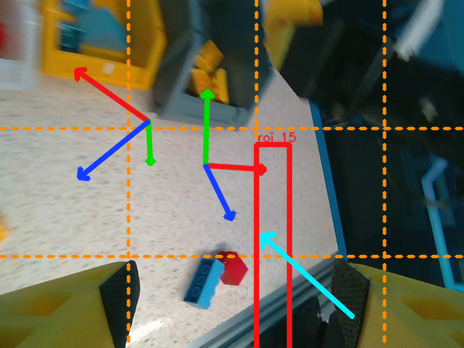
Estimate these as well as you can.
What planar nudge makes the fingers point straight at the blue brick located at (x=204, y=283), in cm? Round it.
Shift 4 cm left and 23 cm down.
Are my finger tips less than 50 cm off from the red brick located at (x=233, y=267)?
yes
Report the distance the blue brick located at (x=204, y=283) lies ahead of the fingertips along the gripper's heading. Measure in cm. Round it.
20 cm ahead.
